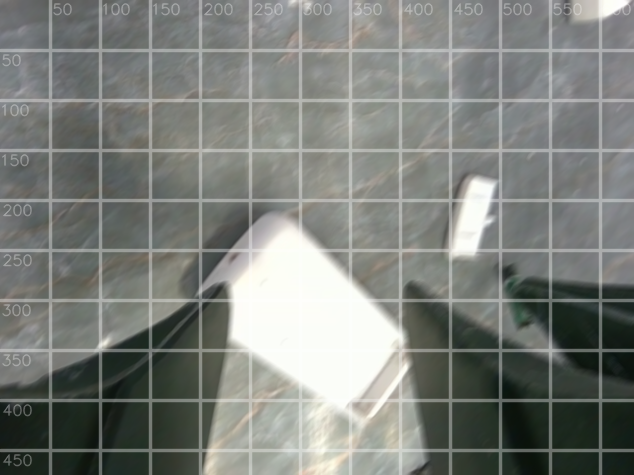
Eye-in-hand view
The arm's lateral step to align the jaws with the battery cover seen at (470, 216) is 3.7 in to the right.
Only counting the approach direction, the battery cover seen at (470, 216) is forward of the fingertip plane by 3.7 in.
